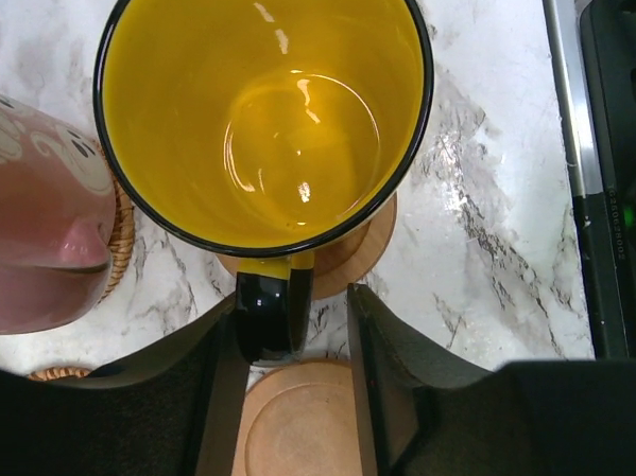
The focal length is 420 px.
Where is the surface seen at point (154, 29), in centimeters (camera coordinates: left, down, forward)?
(4.6, -5.9, 11.8)

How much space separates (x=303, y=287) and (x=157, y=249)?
0.336ft

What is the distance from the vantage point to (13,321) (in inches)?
3.86

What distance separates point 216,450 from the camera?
0.294 feet

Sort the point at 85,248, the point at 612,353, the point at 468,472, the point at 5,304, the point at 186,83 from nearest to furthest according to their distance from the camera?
the point at 468,472 < the point at 5,304 < the point at 186,83 < the point at 85,248 < the point at 612,353

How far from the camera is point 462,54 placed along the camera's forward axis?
0.19 meters

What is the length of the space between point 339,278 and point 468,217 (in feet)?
0.21

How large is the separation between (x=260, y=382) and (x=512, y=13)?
0.677ft

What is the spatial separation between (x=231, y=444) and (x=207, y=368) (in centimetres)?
3.4

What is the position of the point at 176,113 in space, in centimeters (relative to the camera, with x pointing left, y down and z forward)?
(4.6, -4.1, 13.6)

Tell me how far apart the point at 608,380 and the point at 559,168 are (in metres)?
0.18

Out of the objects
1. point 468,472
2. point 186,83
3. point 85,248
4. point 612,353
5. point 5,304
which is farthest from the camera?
point 612,353

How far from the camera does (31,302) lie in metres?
0.10

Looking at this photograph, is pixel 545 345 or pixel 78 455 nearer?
pixel 78 455

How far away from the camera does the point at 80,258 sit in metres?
0.15

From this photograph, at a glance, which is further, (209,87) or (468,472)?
(209,87)

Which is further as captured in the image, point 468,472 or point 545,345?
point 545,345

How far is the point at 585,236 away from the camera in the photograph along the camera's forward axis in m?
0.18

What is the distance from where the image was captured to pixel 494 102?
190mm

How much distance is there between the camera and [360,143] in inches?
6.39

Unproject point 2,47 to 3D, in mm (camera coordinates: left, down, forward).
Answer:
(165, -100, 218)

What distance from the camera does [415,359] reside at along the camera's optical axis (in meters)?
0.08

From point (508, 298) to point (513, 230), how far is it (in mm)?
31
